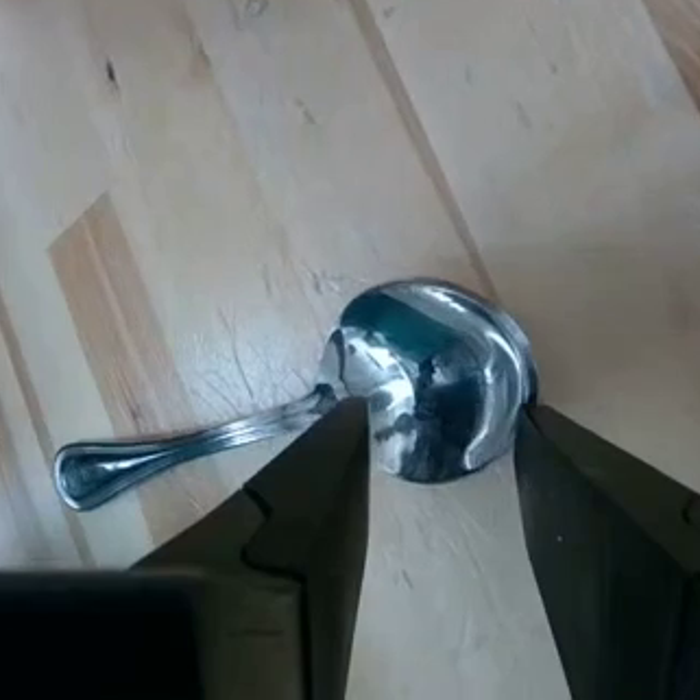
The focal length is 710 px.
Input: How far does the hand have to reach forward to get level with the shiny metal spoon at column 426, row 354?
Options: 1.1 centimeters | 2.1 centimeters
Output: 2.1 centimeters
